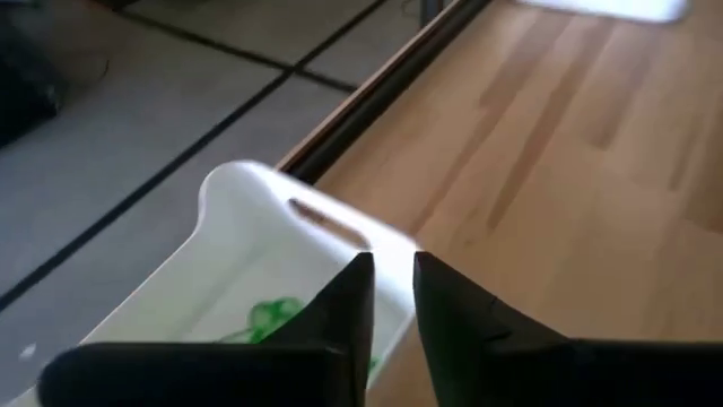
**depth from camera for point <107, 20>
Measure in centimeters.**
283.1 cm.

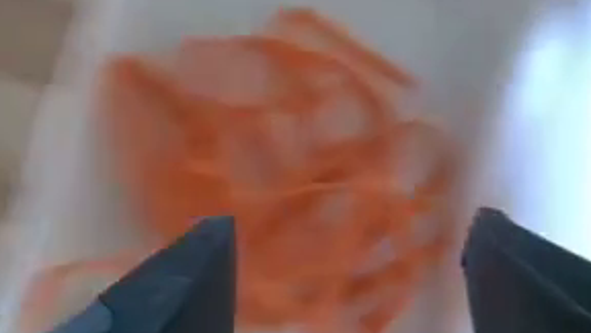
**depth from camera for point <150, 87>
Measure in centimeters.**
21.4 cm.

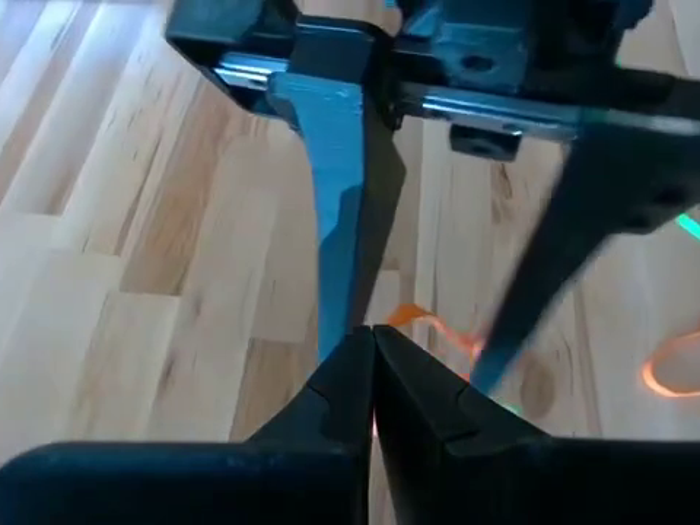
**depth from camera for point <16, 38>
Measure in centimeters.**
35.8 cm.

